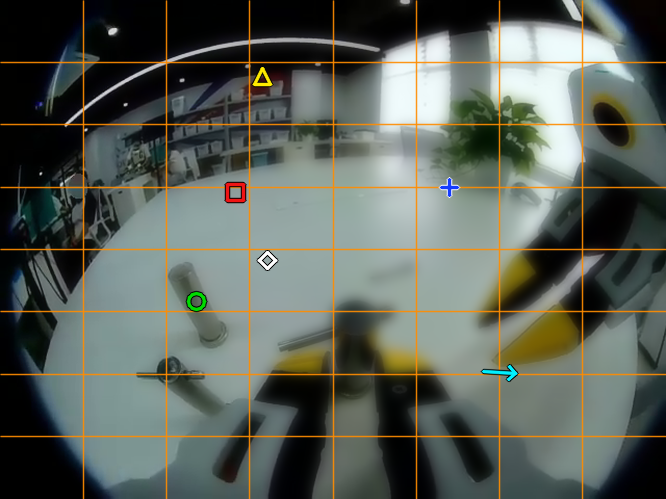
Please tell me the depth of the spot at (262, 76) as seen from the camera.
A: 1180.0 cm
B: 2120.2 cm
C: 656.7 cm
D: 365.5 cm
D

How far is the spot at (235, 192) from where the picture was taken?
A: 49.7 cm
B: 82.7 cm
A

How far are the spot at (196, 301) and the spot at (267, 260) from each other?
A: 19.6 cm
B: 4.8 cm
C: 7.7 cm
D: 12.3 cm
D

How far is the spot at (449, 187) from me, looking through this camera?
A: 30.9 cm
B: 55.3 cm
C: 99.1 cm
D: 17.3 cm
B

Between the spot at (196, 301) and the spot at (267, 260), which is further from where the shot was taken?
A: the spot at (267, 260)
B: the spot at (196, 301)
A

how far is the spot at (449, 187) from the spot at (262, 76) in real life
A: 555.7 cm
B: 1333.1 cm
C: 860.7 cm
A

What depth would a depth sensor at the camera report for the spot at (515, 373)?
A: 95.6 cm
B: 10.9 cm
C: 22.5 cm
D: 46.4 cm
B

